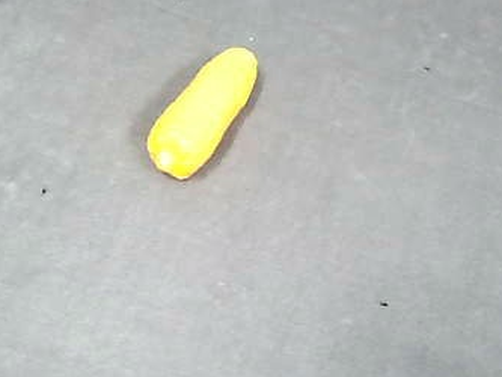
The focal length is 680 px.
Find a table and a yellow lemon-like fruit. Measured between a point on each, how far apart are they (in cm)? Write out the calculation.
Table: pixel (456, 223), depth ≈ 50.9 cm
Yellow lemon-like fruit: pixel (205, 113), depth ≈ 47.8 cm
Difference across the image ≈ 20.2 cm
Depth difference = 50.9 - 47.8 = 3.1 cm
Distance = √(difference across the image² + depth difference²) = √(20.2² + 3.1²) = 20.4 cm
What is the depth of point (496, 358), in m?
0.459
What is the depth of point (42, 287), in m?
0.438
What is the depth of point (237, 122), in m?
0.529
